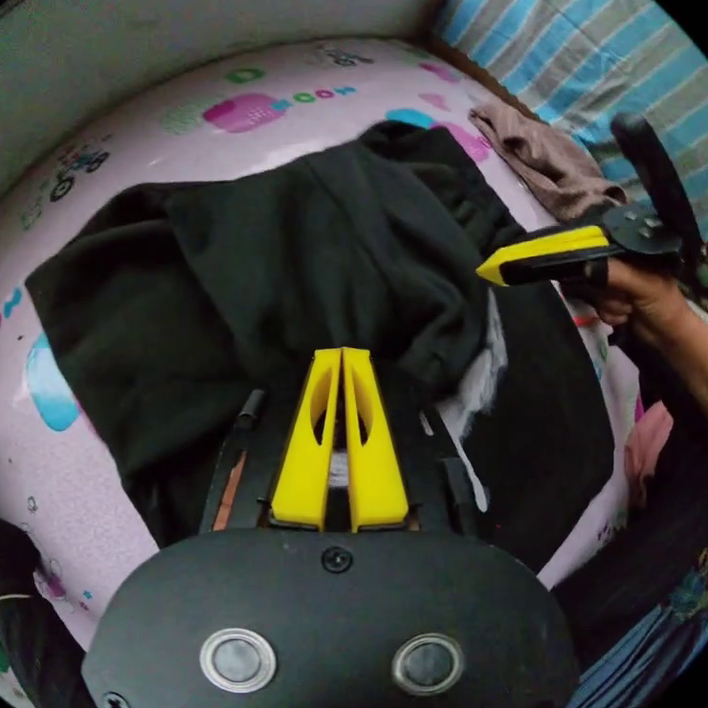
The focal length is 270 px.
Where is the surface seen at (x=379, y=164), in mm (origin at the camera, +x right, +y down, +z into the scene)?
(37, -242, 295)

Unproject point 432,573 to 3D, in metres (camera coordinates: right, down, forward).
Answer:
(0.018, 0.046, 0.044)

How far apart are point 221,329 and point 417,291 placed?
197 mm

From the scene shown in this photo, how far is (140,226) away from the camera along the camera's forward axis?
0.198 metres

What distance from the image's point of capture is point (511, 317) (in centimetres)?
34.7

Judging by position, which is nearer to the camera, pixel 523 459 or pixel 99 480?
pixel 99 480

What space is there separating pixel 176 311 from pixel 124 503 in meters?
0.223

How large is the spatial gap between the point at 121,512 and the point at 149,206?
333mm

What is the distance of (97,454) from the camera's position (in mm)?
198

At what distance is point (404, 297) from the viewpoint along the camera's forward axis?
0.874 ft

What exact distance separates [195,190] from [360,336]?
226 millimetres

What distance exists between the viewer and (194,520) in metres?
0.204

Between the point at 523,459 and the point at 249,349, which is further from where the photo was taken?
the point at 523,459

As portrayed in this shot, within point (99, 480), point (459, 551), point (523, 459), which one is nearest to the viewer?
point (459, 551)

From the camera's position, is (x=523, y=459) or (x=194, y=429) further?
(x=523, y=459)

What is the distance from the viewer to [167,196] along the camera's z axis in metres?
0.198

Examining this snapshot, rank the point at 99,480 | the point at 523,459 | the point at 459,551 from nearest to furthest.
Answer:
the point at 459,551
the point at 99,480
the point at 523,459

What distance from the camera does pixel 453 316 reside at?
28.1 cm

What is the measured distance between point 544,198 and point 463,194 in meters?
0.285

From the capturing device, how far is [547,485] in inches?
12.14

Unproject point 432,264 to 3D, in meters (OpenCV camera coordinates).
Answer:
(0.093, -0.103, 0.297)

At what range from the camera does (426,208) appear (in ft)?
0.984

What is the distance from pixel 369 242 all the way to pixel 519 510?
389mm
